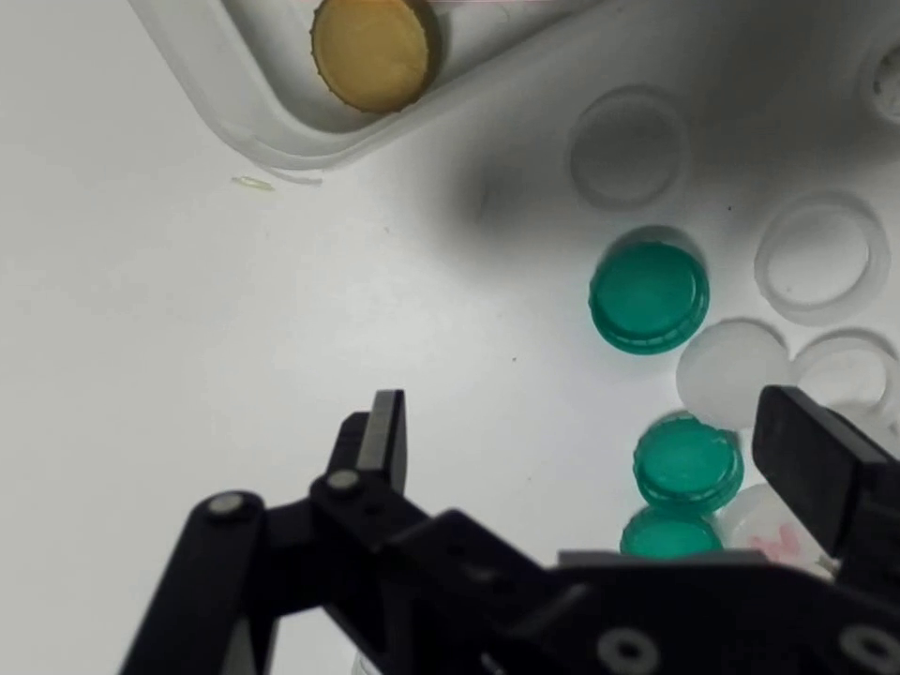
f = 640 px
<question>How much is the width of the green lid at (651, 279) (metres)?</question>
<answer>Approximately 0.041 metres.</answer>
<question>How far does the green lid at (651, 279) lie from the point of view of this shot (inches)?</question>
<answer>Approximately 8.9 inches.</answer>
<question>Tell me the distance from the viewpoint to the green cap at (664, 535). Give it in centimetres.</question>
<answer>Approximately 26.1 centimetres.</answer>
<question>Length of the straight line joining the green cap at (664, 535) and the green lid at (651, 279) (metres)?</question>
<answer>Approximately 0.108 metres.</answer>
